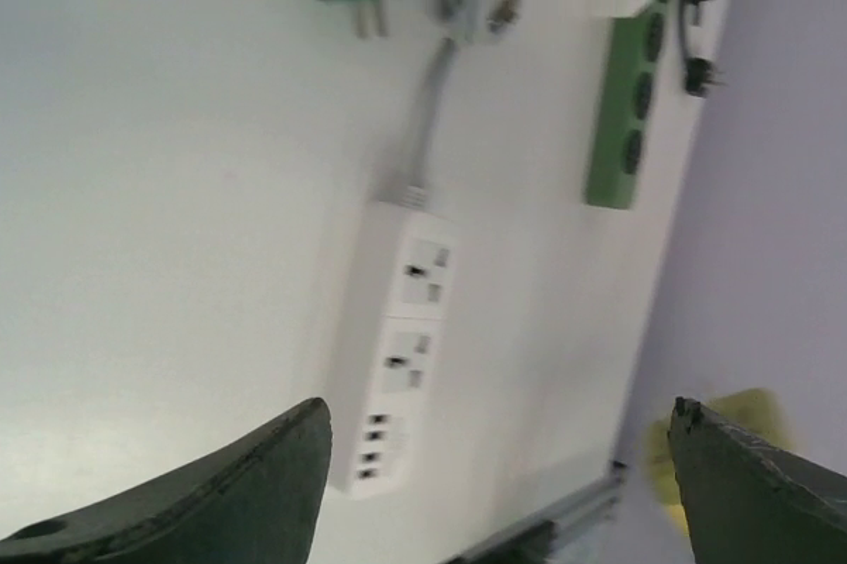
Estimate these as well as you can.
If a tracker's offset is estimated x minus true x (rightward positive), and it put the estimate on the green power strip near (637, 33) when the truth was the white power strip near (400, 270), is the offset negative or positive? positive
If a visual-servo error is the green power strip near (637, 33)'s pixel position minus the white power strip near (400, 270)'s, does the x part of that error point left or right? right
Suppose a depth sensor's output is colored so far things are bright and near things are dark. Which of the green power strip near (637, 33) or the white power strip near (400, 270) shows up darker? the white power strip
If you swept your eyes down from the top edge of the picture, which of the green power strip near (637, 33) or the white power strip near (400, 270) would you come to first? the green power strip
